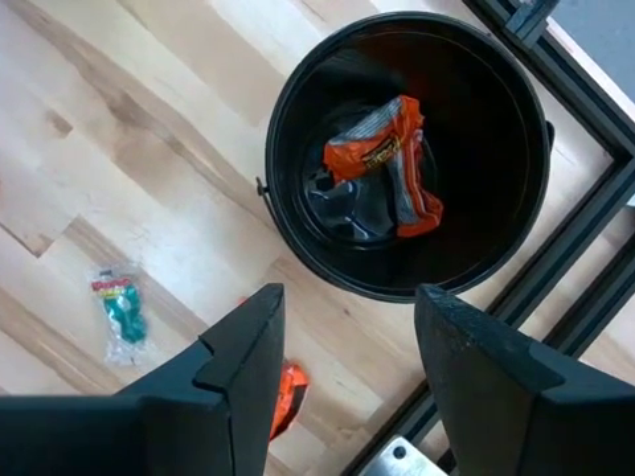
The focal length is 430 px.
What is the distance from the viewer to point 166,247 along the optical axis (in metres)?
0.32

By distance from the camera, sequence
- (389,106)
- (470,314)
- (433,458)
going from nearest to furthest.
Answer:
(470,314) < (389,106) < (433,458)

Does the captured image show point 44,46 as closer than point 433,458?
Yes

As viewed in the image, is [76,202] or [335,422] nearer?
[76,202]

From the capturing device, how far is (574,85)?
1.058 ft

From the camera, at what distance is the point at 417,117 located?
29.8cm

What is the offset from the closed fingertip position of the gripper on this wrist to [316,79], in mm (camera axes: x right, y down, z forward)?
(-12, -105, 128)

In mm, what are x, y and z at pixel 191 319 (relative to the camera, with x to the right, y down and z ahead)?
(-94, 61, 321)

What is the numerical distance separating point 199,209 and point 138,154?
5.9 centimetres

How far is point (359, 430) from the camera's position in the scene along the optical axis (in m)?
0.34

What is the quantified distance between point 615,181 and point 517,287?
0.367ft

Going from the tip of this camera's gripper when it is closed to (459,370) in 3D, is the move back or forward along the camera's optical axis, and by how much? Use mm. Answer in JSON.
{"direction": "back", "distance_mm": 26}

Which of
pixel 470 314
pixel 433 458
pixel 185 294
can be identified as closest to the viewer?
pixel 470 314

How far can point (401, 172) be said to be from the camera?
0.30 m

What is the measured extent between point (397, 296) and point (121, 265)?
0.21 metres

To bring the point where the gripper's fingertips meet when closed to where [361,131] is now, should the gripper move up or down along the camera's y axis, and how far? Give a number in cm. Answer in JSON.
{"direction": "up", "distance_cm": 9.3}

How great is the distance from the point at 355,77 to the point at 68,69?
0.676 feet

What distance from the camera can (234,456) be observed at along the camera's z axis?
61 mm

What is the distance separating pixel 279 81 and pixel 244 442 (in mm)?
295

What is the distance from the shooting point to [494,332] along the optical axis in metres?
0.08

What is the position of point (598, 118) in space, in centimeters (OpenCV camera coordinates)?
(21.6, -9.2, 32.4)

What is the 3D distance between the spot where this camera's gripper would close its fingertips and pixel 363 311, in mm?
229

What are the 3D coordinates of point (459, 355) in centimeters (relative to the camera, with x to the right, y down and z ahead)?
(2.7, 2.3, 8.2)

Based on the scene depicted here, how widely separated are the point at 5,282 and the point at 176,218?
129mm

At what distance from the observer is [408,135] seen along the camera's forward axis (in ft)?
0.98

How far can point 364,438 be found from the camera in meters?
0.34

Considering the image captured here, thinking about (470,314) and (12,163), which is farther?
(12,163)
